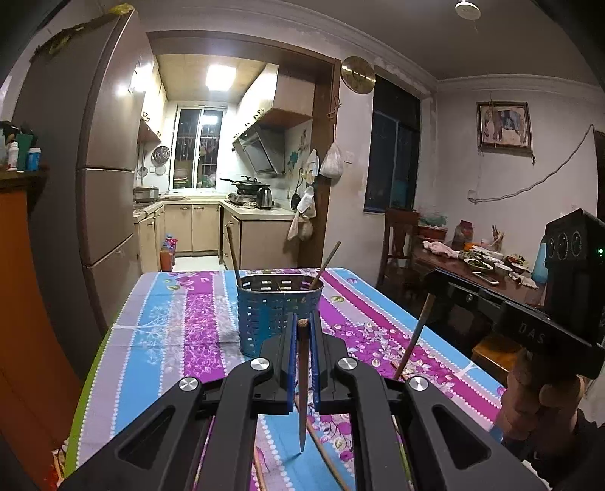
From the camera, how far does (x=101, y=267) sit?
0.663m

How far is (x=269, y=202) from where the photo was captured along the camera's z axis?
2.194 metres

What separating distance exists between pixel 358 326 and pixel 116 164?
1141 mm

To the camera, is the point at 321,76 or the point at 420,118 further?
the point at 420,118

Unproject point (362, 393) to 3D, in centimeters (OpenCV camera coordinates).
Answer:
(1.9, 4.4, 6.4)

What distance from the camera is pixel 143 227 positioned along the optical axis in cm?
155.5

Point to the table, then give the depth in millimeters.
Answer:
(178, 321), 472 millimeters

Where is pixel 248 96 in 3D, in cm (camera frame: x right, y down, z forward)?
(-65.3, -198.7, 232.1)

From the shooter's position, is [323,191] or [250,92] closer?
[323,191]

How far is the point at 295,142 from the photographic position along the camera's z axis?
209.0 cm

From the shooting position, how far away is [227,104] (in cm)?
294.2

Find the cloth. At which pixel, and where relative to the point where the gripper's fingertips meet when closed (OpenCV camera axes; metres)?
(280, 434), offset (-0.029, 0.212, 0.125)

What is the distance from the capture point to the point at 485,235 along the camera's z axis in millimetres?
1676

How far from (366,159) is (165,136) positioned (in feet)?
9.452

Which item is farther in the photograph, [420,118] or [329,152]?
[420,118]

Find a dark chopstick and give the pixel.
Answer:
(303, 358)

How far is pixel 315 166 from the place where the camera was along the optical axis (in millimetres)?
1647

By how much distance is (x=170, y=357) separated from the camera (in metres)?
0.361

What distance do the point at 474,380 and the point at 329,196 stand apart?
1523mm

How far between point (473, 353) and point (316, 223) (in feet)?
4.614
